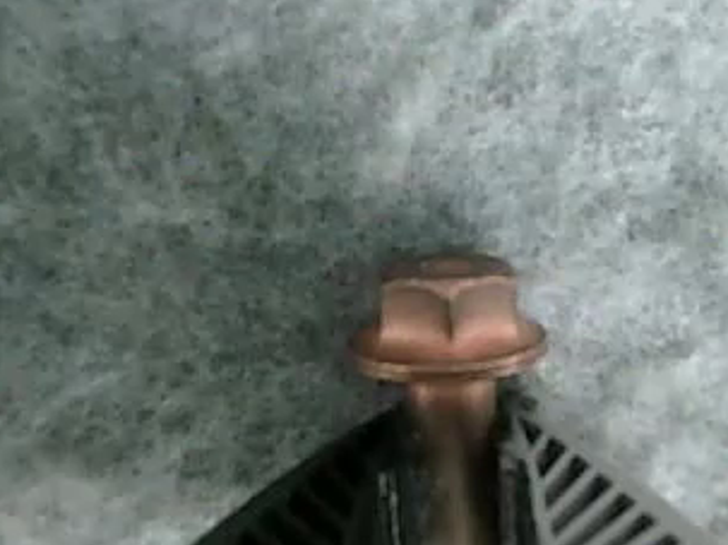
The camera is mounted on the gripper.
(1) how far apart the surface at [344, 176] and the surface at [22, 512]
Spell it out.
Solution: two inches
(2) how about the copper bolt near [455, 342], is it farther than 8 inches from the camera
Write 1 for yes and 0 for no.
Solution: 0
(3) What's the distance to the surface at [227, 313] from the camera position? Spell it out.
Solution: five inches
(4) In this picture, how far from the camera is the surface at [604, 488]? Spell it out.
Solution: four inches
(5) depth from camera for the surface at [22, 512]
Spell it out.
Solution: five inches
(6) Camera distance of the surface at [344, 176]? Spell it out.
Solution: five inches
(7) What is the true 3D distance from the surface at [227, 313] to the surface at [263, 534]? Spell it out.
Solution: one inch
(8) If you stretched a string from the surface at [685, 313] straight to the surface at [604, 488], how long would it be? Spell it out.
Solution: one inch
